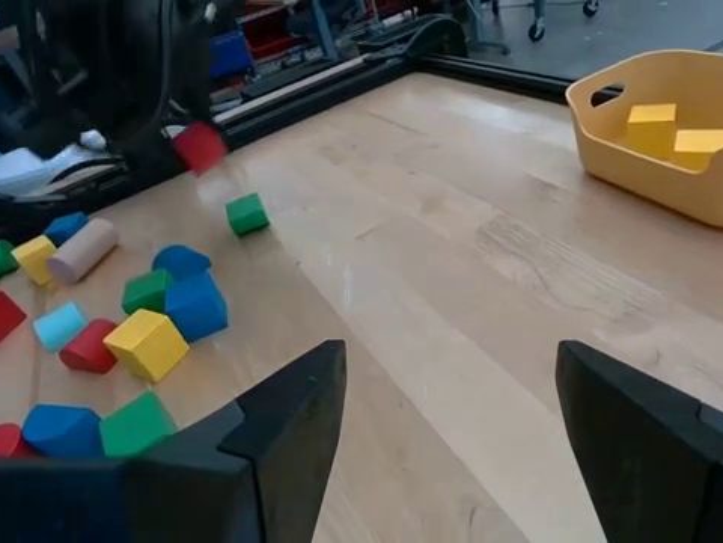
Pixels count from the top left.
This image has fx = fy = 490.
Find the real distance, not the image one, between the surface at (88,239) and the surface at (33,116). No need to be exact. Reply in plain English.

Measured point to point, the surface at (88,239) and the surface at (33,116) are 0.16 m apart.

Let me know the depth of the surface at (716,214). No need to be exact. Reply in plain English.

The surface at (716,214) appears at a camera distance of 0.26 m.

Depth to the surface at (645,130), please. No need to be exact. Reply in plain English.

In camera coordinates, the surface at (645,130) has a depth of 0.33 m.

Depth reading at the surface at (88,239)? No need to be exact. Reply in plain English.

The depth of the surface at (88,239) is 0.46 m.

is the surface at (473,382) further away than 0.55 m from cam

No.

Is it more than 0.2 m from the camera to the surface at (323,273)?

Yes.

